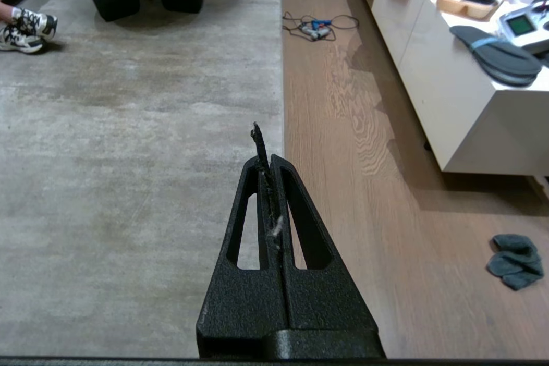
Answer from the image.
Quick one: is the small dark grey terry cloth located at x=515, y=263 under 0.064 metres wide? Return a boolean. False
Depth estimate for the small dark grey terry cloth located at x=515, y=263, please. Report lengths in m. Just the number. 0.910
